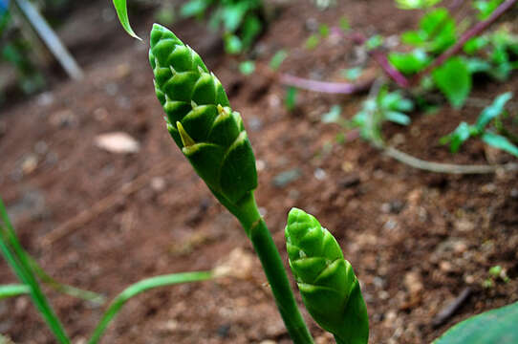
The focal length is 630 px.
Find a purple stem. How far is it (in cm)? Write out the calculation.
Position in the image: (324, 85)
Opposite edges: (280, 80), (368, 88)
Size in pixels = sqrt((368 - 280)^2 + (88 - 80)^2) = 88 px
Physical size: about 8.2 cm
Depth = focal length * physical size / size in pixels = 630 * 8.2 / 88 = 58.7 cm
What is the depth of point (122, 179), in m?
0.637
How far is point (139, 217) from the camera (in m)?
0.573
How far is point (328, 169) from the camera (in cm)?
51.0
